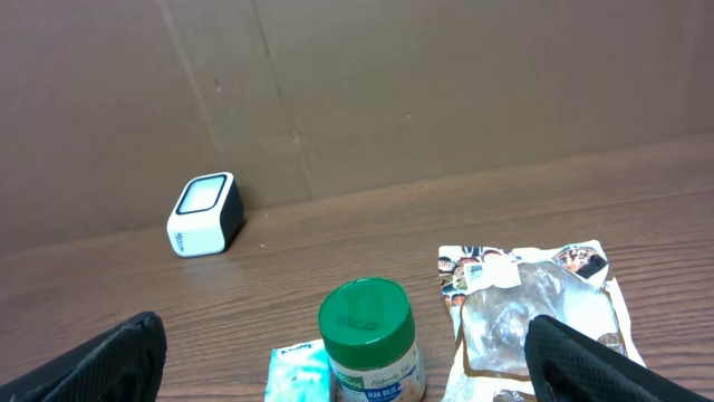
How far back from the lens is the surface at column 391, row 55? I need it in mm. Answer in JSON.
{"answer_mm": 536}
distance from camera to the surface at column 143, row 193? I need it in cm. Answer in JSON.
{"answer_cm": 69}
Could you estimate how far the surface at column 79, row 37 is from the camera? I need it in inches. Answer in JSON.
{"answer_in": 22}
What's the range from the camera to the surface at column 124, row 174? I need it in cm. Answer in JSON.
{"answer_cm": 67}
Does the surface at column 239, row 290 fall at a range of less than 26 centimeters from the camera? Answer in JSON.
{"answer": false}
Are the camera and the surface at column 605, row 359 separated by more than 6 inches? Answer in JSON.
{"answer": false}
